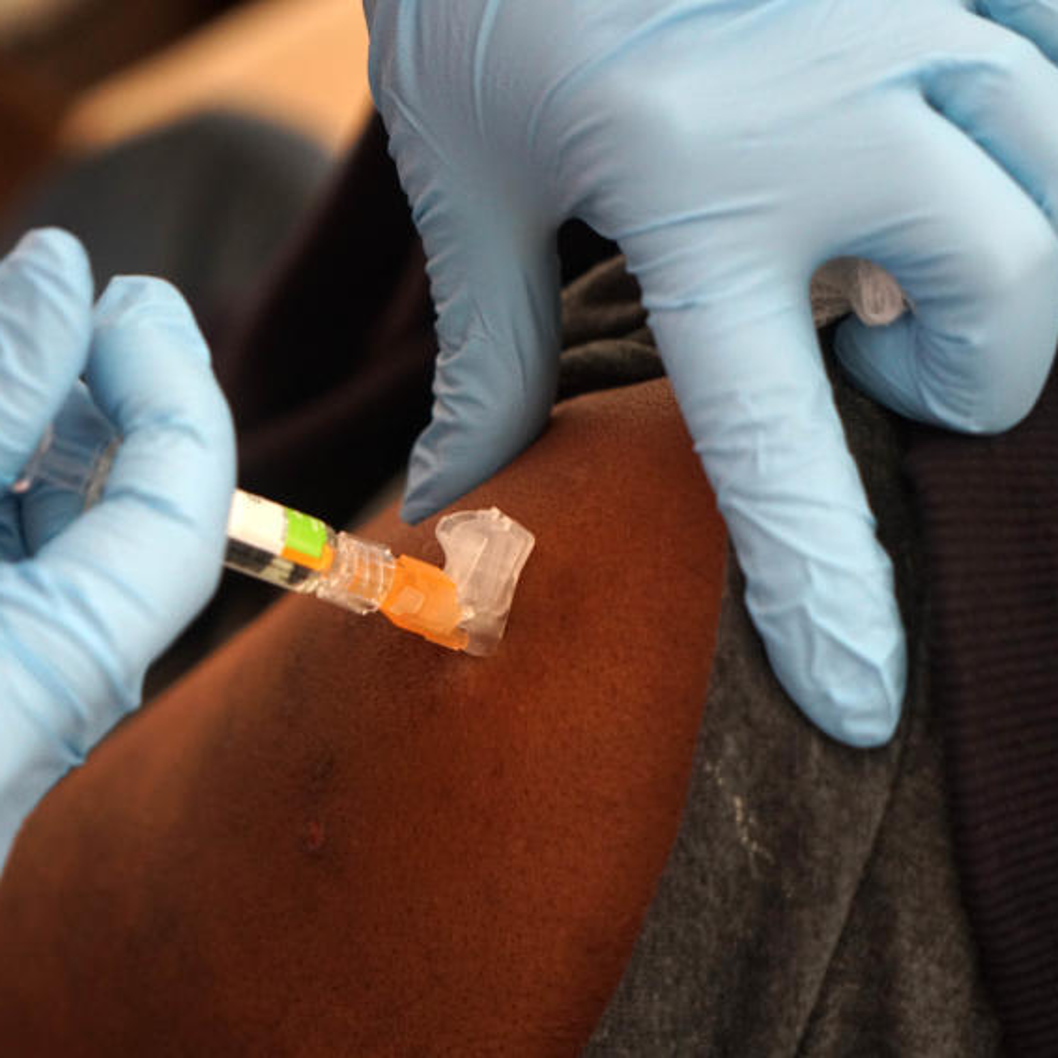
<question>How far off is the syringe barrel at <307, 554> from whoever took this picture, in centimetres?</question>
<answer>Roughly 25.6 cm</answer>
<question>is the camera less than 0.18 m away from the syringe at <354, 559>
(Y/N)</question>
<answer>N</answer>
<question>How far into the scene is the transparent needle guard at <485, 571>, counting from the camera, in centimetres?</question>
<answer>Roughly 26.9 cm</answer>
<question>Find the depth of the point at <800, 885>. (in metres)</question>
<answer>Roughly 0.242 m</answer>
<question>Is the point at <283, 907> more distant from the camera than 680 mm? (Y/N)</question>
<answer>N</answer>
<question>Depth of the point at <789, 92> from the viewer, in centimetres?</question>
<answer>Roughly 25.5 cm</answer>
